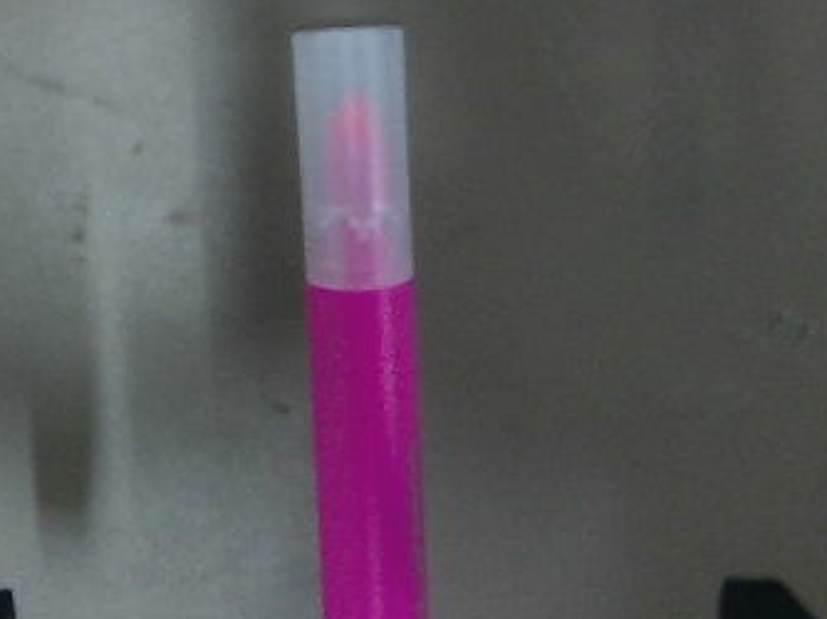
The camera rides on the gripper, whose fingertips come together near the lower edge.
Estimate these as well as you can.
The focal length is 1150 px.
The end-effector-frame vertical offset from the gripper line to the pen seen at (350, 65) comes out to 0.076 m up.
